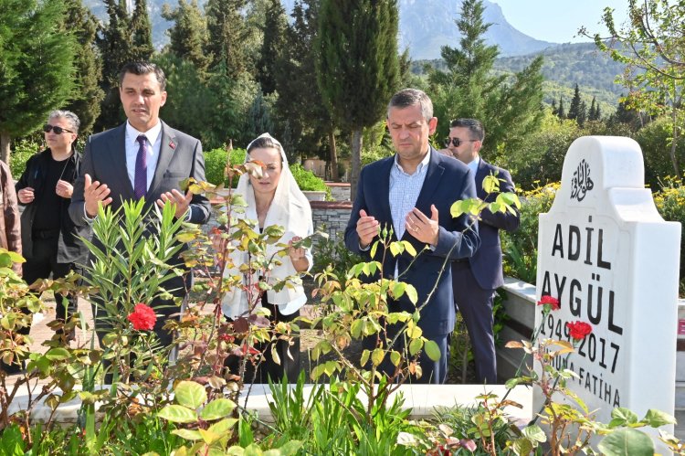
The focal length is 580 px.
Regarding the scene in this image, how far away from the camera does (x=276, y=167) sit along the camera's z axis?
307 cm

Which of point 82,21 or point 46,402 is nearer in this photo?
point 46,402

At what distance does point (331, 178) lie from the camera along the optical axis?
2888 centimetres

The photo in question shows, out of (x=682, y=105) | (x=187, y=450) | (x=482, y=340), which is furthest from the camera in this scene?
(x=682, y=105)

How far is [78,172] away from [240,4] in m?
32.9

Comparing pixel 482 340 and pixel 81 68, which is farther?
pixel 81 68

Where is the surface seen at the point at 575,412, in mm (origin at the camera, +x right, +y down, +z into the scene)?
(569, 450, 1425)

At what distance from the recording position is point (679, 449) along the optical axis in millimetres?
1324

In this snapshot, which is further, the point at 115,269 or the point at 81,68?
the point at 81,68

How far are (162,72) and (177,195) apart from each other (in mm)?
1091

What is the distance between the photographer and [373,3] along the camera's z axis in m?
16.9

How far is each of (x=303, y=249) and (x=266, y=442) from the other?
0.89 meters

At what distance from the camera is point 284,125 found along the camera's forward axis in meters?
28.4

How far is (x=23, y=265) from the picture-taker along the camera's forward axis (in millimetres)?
4664

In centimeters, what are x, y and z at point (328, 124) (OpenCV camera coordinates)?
(-63, -462, 2617)

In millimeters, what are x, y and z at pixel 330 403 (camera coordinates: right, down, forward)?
(-38, 541, 1801)

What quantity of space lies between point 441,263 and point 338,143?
28794 millimetres

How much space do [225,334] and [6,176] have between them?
9.27 ft

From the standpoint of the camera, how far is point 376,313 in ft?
5.91

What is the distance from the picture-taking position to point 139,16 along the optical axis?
30.3 m

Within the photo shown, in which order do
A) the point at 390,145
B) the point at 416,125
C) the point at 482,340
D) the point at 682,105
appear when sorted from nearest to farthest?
the point at 416,125 < the point at 482,340 < the point at 682,105 < the point at 390,145

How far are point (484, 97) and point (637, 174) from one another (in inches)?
919

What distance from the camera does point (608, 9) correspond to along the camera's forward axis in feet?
36.3
